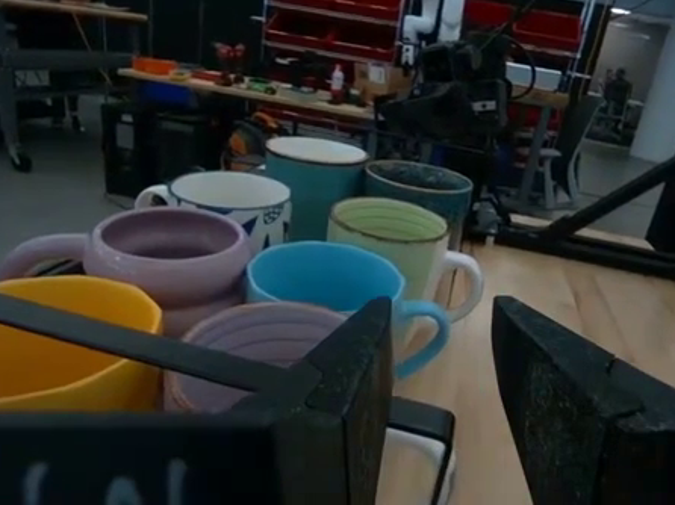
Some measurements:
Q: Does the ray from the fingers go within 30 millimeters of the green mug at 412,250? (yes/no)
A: no
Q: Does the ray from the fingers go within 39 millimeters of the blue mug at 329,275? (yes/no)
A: no
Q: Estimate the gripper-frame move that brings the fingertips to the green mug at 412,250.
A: 6 millimeters to the left; 63 millimeters down; 205 millimeters forward
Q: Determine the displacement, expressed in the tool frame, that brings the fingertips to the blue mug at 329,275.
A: 59 millimeters to the left; 74 millimeters down; 188 millimeters forward
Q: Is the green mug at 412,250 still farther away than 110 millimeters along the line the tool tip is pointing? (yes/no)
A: yes
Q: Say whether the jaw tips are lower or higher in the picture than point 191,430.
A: higher
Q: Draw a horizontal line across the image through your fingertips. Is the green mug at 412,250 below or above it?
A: above
